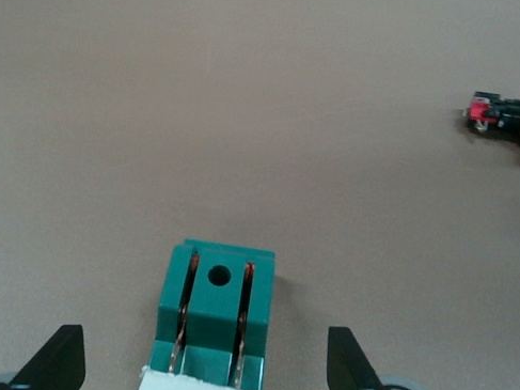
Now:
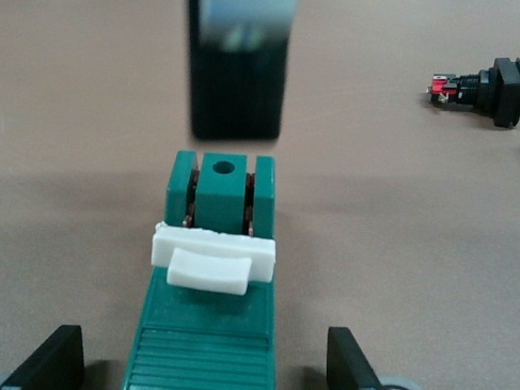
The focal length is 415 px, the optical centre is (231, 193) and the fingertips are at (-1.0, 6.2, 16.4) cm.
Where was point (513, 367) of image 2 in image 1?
out of view
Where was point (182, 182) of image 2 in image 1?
[175, 295]
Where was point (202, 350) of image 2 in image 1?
out of view
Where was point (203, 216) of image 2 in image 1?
[195, 335]
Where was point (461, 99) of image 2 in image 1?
[501, 128]
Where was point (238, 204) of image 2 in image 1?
[230, 326]
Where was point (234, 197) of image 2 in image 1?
[226, 320]
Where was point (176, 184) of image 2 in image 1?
[169, 299]
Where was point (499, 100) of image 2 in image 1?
out of view
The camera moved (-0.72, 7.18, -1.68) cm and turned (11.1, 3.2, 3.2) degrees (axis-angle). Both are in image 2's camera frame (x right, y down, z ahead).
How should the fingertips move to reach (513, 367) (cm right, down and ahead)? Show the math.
Same point in image 1: out of view, so can't triangulate
Depth ≈ 15.3 cm
Right of the camera = (x - centre x) · depth / focal length = (513 - 231) · 15.3 / 415 = 10.4 cm
Down from the camera = (y - centre y) · depth / focal length = (367 - 193) · 15.3 / 415 = 6.4 cm
Offset = (right, down, depth) - fingertips = (10.4, 6.4, 15.3) - (-1.0, 6.2, 16.4) = (11.4, 0.2, -1.1) cm
Is that point where the fingertips would close? no
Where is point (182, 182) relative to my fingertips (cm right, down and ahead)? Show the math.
Same point in image 1: (175, 295)
Lens distortion: small
With the camera's turn undone = (175, 295) rotated by (-11.1, -3.2, -3.2) degrees = (155, 391)
Shift in y = 391 - 182 = 209 px
Pixels from centre = 391 - 193 = 198 px
Depth = (focal length · move down - pixels from centre · move ahead) / shift = (415 · 7.18 - 198 · (-1.68)) / 209 = (2979.7 - (-332.64)) / 209 = 3312.34 / 209 = 15.8 cm
Right of the camera = (x - centre x) · depth / focal length = (182 - 231) · 15.8 / 415 = -1.9 cm
Down from the camera = (y - centre y) · depth / focal length = (182 - 193) · 15.8 / 415 = -0.4 cm
Offset = (right, down, depth) - fingertips = (-1.9, -0.4, 15.8) - (-1.0, 6.2, 16.4) = (-0.9, -6.6, -0.6) cm
Is that point where the fingertips would close? no
